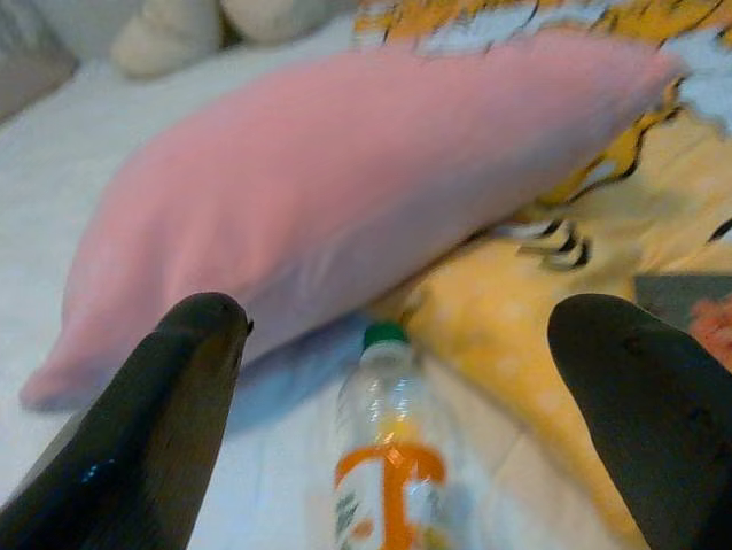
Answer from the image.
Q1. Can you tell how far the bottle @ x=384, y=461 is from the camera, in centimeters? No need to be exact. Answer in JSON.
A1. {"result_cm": 23}

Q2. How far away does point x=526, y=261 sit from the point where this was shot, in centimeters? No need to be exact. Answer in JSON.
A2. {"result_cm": 28}

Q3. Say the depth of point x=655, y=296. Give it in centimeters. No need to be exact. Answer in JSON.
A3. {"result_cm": 27}

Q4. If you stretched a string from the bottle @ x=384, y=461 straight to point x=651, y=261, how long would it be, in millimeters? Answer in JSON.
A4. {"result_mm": 220}

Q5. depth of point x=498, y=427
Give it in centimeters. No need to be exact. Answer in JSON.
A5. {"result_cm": 26}

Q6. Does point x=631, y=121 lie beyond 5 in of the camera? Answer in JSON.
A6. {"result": true}

